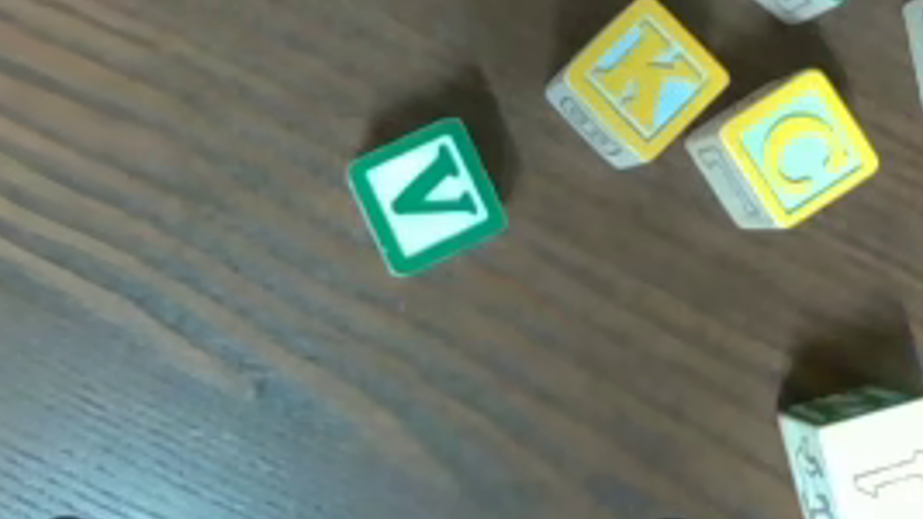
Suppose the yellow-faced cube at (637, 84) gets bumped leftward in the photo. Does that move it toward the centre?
yes

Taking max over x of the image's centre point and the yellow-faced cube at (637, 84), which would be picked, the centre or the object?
the object

